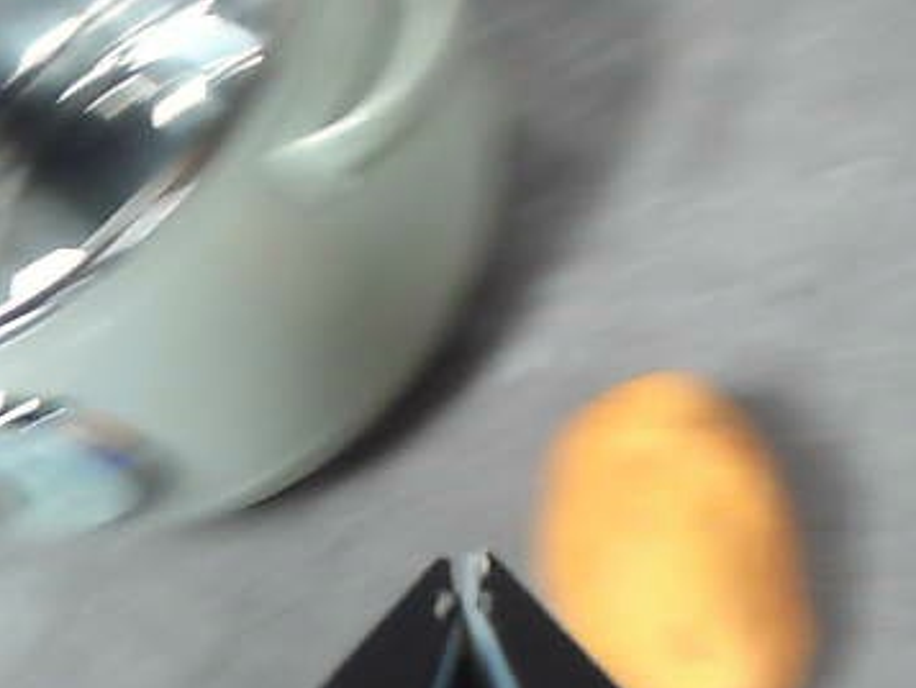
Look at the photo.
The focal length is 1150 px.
To grab the orange-brown potato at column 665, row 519 from the side while staying clear of the lid, approach from its left or right side, camera's view?
A: right B: left
A
From the camera's view, is it false that the orange-brown potato is to the left of the gripper?
A: yes B: no
A
By the rule that equal-sized things look smaller with distance, which of two equal-sized objects at these positions would seem largest, the orange-brown potato or the lid?
A: the lid B: the orange-brown potato
B
A curtain is raised over the photo from its bottom edge. Which of the orange-brown potato or the lid gets covered first?
A: the lid B: the orange-brown potato
B
